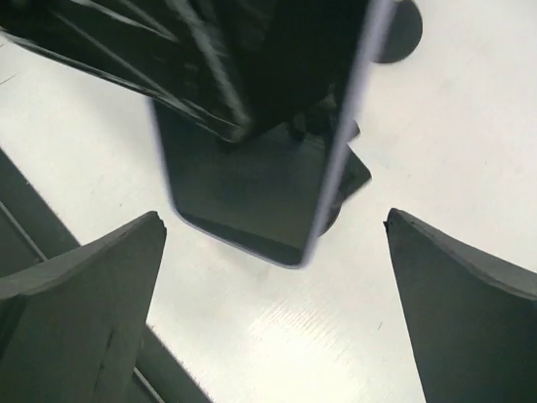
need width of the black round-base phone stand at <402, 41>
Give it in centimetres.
4.1 cm
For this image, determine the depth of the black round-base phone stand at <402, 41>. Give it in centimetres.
47.4 cm
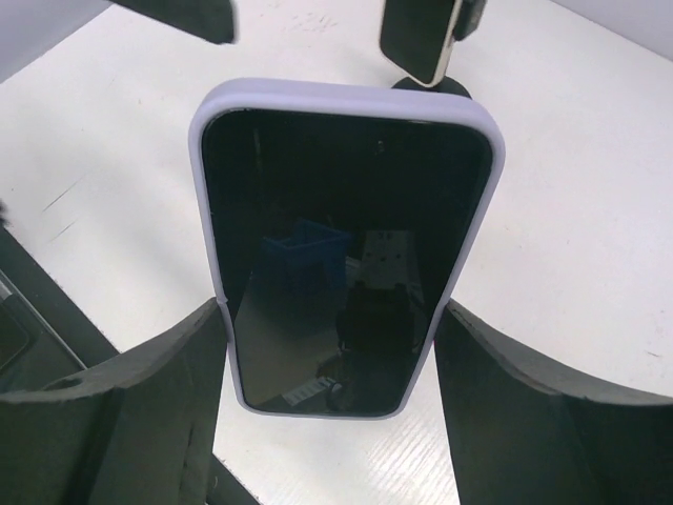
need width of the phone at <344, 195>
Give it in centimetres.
7.4 cm
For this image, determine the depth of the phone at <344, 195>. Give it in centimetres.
10.5 cm
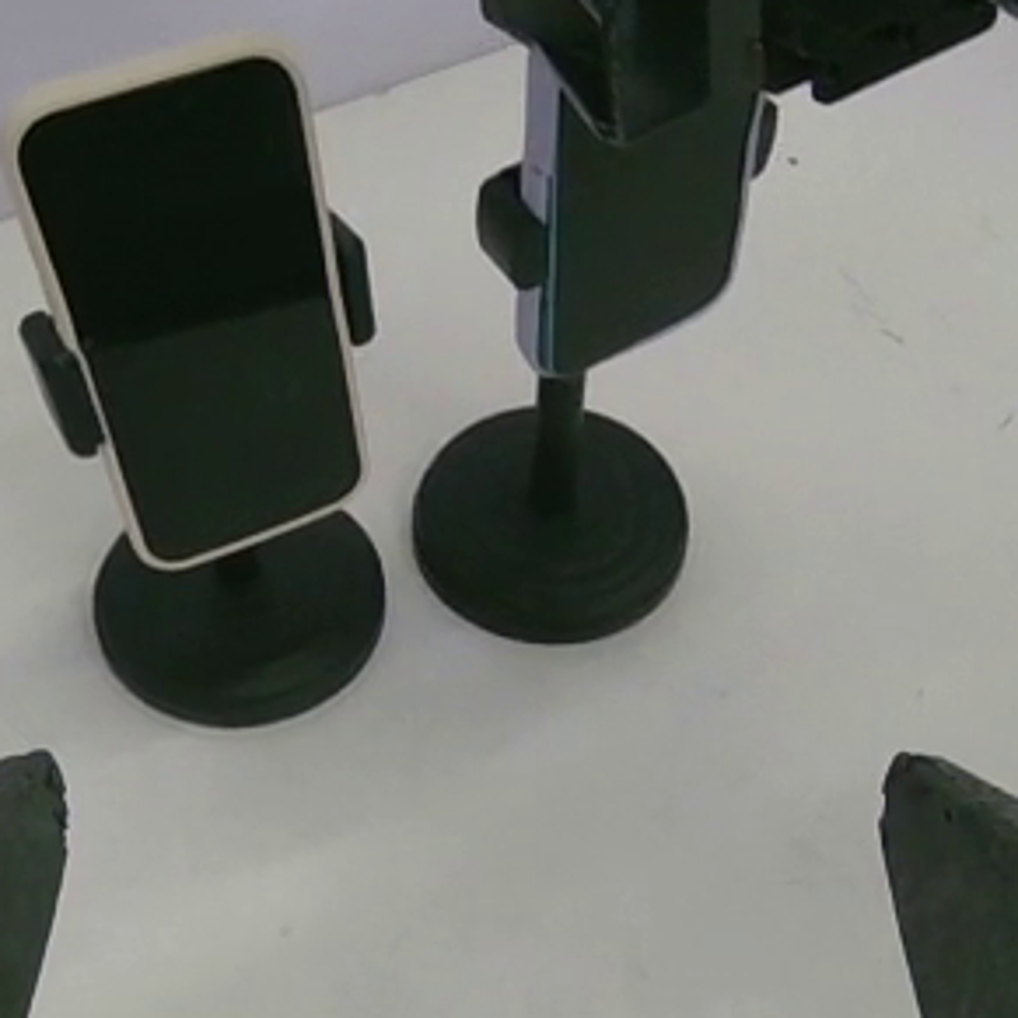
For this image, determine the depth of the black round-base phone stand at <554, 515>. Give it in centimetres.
55.0 cm
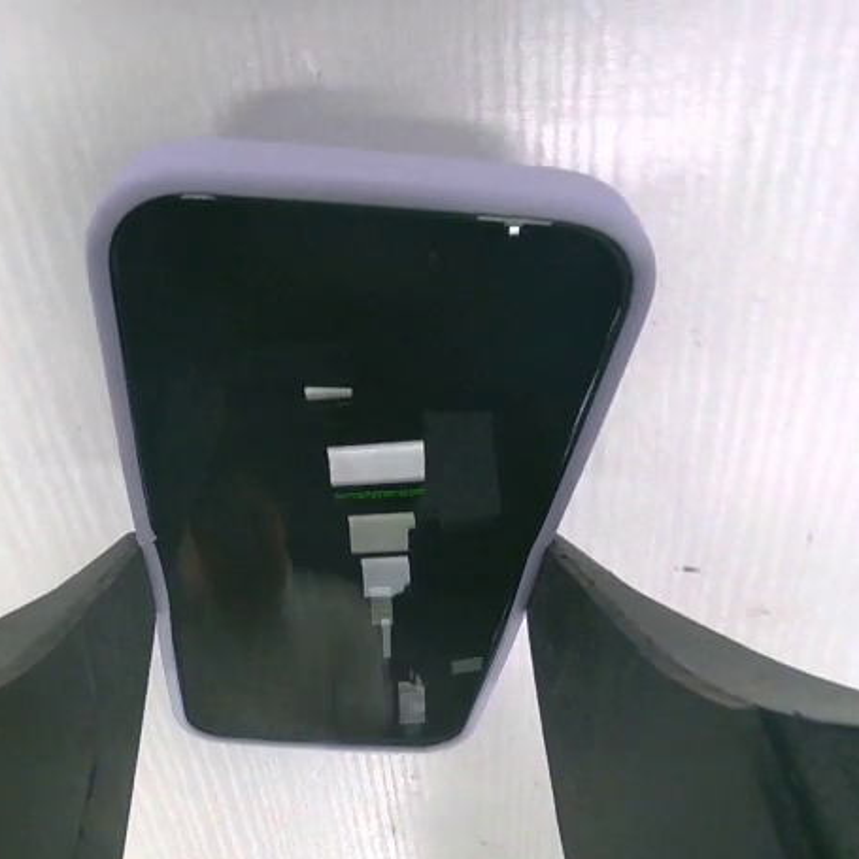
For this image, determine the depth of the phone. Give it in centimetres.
10.3 cm
